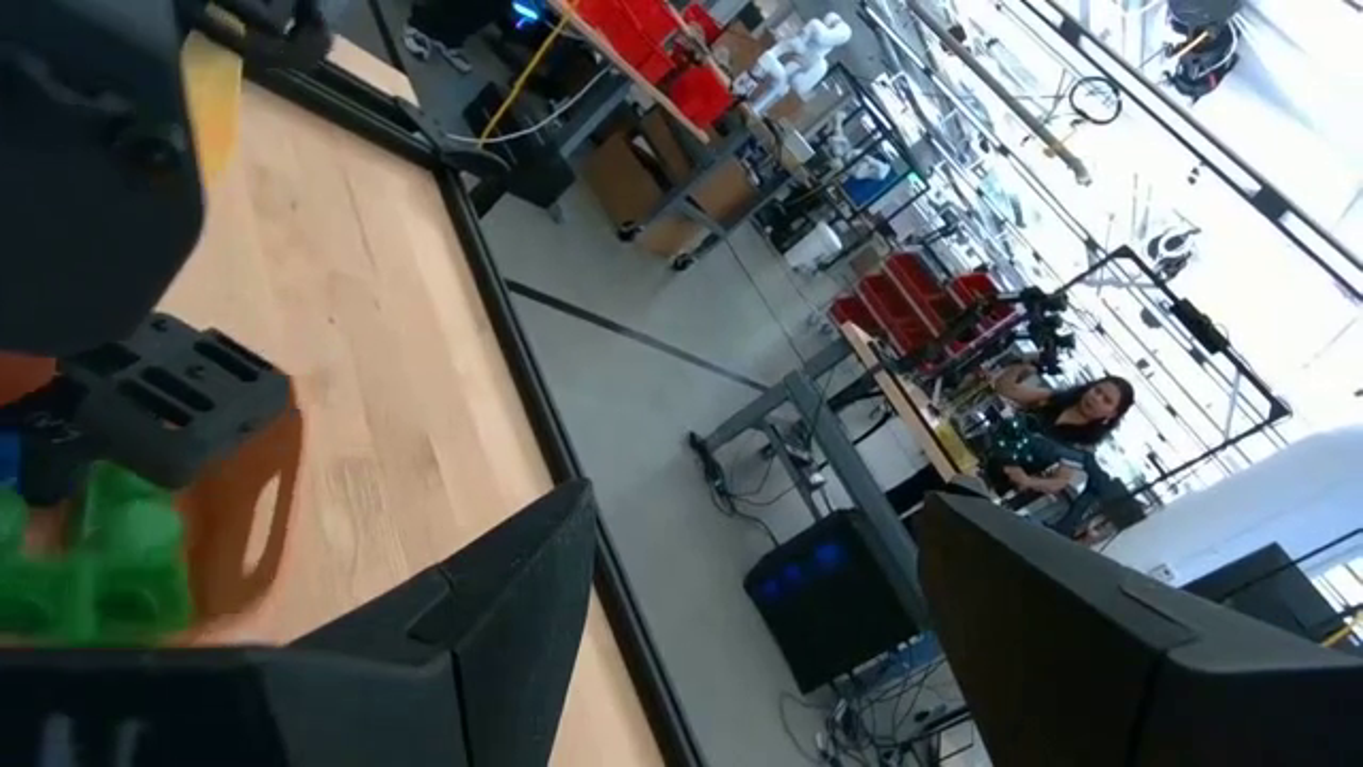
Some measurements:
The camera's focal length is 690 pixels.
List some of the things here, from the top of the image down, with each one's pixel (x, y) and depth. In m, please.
1. red plastic bin: [701, 94], 3.162 m
2. black computer tower: [539, 173], 3.126 m
3. white bucket: [823, 241], 4.568 m
4. red plastic bin: [970, 286], 4.054 m
5. red plastic bin: [929, 297], 3.952 m
6. red plastic bin: [923, 309], 3.917 m
7. red plastic bin: [895, 314], 3.996 m
8. green plastic block: [122, 580], 0.263 m
9. black computer tower: [823, 595], 2.420 m

